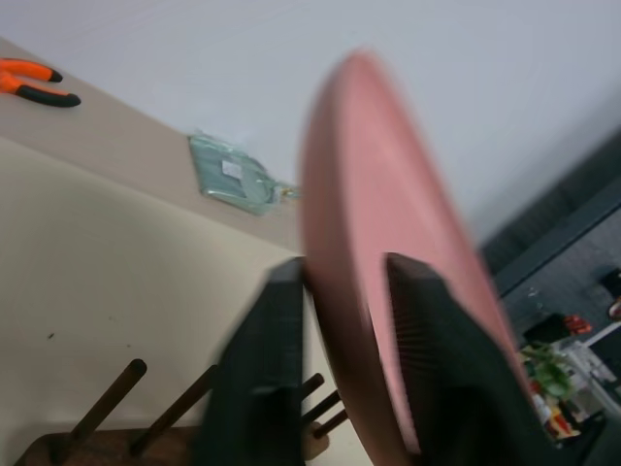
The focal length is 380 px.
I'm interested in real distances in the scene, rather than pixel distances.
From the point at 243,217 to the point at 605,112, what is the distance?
906mm

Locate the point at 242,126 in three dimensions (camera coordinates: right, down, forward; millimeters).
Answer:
(-105, -168, 591)

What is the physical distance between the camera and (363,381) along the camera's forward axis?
79 mm

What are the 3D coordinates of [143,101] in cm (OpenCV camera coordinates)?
(-22.5, -18.1, 51.3)

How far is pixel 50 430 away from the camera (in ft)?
0.623

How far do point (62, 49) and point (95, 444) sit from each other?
1.466ft

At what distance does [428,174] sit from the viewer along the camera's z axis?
24.0cm

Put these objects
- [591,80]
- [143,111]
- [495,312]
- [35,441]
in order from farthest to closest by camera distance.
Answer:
[591,80] → [143,111] → [495,312] → [35,441]

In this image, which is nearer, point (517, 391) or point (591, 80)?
point (517, 391)

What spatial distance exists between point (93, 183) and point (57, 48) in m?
0.211

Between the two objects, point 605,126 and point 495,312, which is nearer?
point 495,312

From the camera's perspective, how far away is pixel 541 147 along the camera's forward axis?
89.4cm

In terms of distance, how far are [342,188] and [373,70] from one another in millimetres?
131

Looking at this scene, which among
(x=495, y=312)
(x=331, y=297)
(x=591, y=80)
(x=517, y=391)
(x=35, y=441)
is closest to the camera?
(x=517, y=391)

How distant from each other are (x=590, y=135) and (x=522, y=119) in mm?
249

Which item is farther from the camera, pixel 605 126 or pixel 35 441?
pixel 605 126

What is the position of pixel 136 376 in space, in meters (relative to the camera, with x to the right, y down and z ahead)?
(-0.070, 0.056, 0.153)

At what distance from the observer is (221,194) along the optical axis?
0.498 m

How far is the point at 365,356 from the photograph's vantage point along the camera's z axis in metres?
0.078

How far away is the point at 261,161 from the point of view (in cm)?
64.7

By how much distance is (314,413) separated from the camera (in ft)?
0.883

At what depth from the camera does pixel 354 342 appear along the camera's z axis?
0.261 ft

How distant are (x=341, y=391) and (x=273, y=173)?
0.608 m
